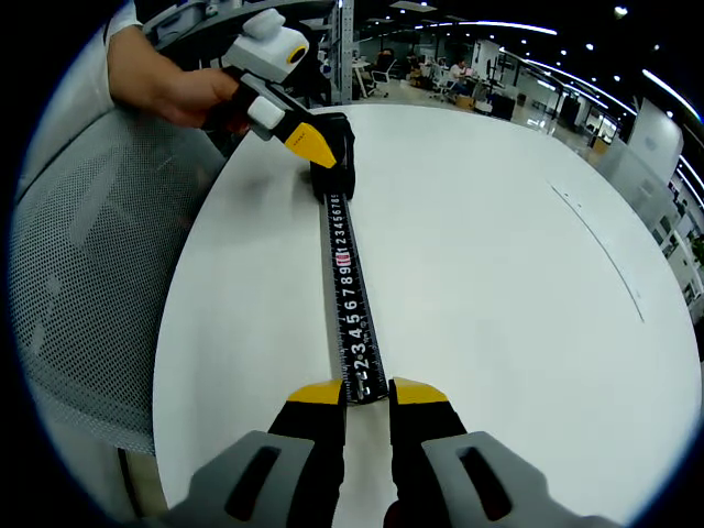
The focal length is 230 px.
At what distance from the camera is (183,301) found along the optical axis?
0.167 metres

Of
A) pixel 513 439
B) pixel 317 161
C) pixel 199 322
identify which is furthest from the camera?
pixel 317 161

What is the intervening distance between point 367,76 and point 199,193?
15.306 ft

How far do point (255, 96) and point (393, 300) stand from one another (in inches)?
8.51

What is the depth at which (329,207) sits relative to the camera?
21.3cm

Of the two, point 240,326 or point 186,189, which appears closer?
point 240,326

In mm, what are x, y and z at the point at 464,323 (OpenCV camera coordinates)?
(78, 41, 161)

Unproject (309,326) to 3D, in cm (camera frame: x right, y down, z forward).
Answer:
(-3.7, 4.0, 16.0)

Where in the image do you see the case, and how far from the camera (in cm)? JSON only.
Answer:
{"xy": [339, 153], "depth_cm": 20.1}

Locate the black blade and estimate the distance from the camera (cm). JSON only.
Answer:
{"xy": [352, 296], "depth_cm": 15.7}

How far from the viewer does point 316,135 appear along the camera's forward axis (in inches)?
6.93

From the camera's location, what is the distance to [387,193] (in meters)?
0.257

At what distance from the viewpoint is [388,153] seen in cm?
32.5

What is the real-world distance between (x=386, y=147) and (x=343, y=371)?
336 mm

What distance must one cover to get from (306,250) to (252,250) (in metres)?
0.054

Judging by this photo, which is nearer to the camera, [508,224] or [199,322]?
[199,322]

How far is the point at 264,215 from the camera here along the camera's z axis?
234 mm

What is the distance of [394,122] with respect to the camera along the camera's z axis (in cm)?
42.9

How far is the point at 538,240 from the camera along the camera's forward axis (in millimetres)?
221
